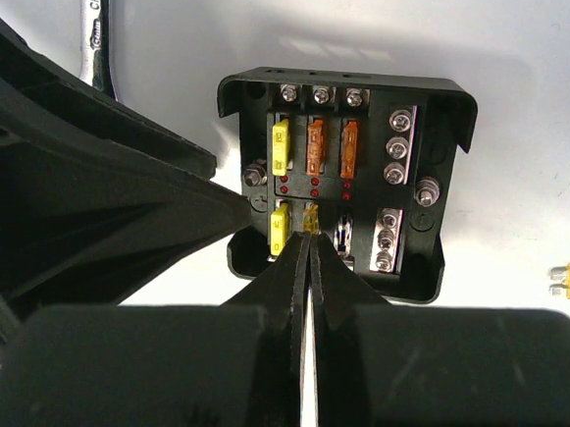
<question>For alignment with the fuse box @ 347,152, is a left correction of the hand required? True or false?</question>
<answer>false</answer>
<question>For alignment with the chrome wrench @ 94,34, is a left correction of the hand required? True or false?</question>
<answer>true</answer>
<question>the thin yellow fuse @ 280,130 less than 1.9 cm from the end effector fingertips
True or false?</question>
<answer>false</answer>
